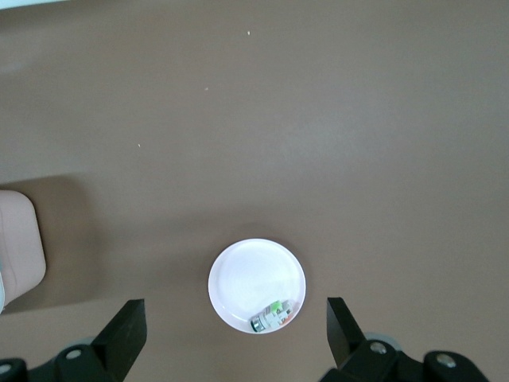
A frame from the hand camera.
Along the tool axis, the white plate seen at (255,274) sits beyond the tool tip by 41 centimetres.
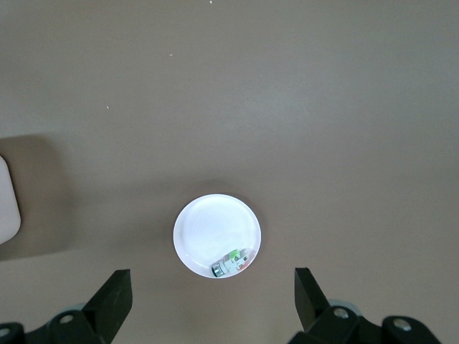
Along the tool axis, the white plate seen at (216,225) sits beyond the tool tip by 42 centimetres.
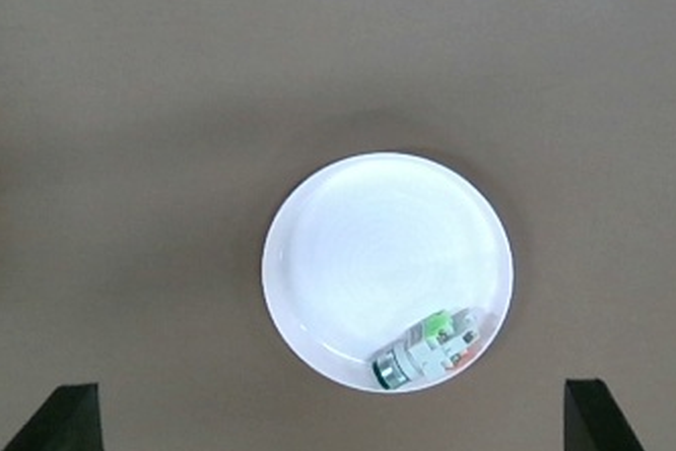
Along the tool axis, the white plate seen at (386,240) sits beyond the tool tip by 41 centimetres.
